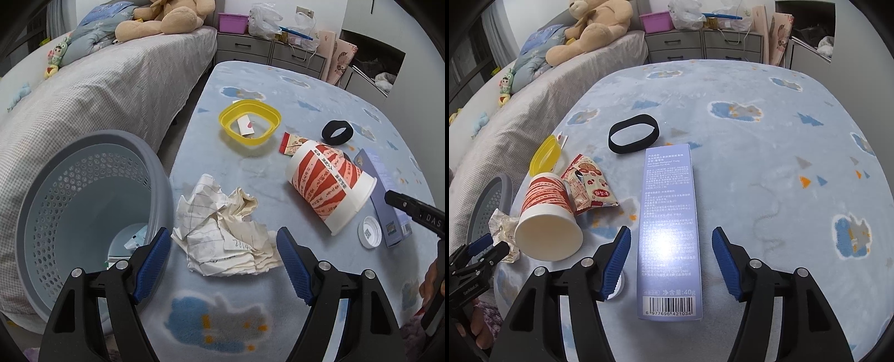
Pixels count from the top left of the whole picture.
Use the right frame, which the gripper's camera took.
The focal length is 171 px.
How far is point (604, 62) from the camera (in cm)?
69.0
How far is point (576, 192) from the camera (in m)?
0.16
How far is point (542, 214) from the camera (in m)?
0.11
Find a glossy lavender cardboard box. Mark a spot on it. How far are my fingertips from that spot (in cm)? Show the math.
Where the fingertips would meet: at (672, 233), depth ≈ 12.9 cm
Glossy lavender cardboard box: at (669, 231), depth ≈ 11.9 cm
Ahead = object depth − fingertip depth = 11.9 − 12.9 = -1.0 cm
Right of the fingertips ≈ -0.3 cm
Down from the fingertips ≈ -0.5 cm
Distance = √(ahead² + right² + down²) = √((-1.0)² + (-0.3)² + (-0.5)²) = 1.2 cm
